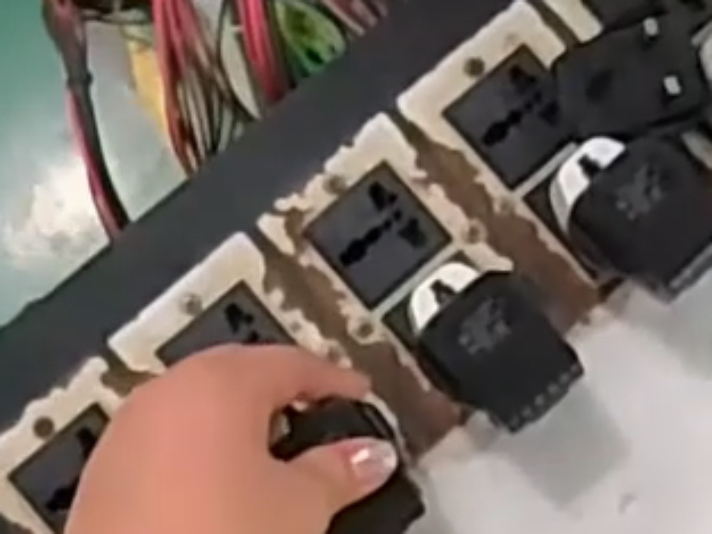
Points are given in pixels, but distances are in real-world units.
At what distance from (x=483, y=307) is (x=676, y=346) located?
9.3 centimetres

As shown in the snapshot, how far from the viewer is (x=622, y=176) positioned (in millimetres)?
469

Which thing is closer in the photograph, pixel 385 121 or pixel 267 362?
pixel 267 362

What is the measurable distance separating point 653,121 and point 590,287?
0.065 metres

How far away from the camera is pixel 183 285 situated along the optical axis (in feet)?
1.692

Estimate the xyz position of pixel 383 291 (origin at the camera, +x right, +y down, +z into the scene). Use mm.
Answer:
(10, 9, 517)

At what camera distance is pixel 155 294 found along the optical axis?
52.0 centimetres

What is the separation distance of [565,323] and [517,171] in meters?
0.061

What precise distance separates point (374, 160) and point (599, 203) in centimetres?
9.7

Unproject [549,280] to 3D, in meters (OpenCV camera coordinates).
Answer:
(0.072, 0.005, 0.517)

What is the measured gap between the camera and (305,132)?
1.752 ft

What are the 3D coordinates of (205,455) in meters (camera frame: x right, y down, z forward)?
(-0.044, 0.055, 0.407)

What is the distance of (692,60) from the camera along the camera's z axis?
0.499 m

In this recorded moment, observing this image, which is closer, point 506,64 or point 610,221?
point 610,221

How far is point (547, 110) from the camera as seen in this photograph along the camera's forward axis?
0.528 metres

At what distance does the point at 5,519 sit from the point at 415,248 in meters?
0.180

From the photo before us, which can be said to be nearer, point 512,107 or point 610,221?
point 610,221

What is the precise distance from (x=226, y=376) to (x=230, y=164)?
12.8 centimetres

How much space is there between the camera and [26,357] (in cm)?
52.0

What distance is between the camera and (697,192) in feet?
1.543

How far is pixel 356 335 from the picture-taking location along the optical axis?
517mm
